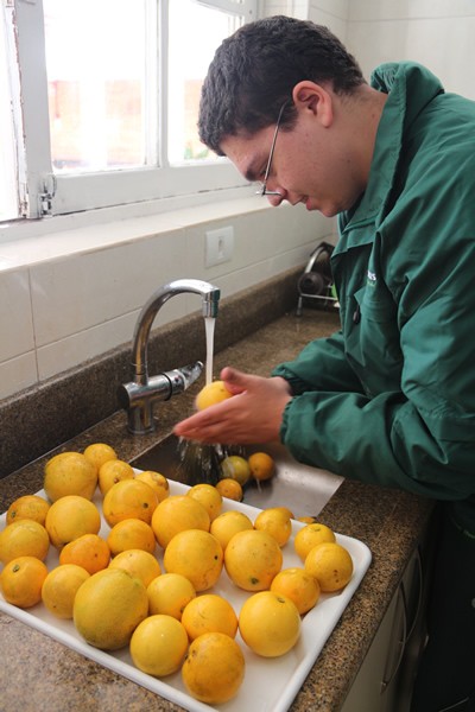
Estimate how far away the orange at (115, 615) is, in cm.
70.2
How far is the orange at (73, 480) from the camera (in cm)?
96.9
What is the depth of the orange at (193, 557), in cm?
80.4
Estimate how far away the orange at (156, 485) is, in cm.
98.8
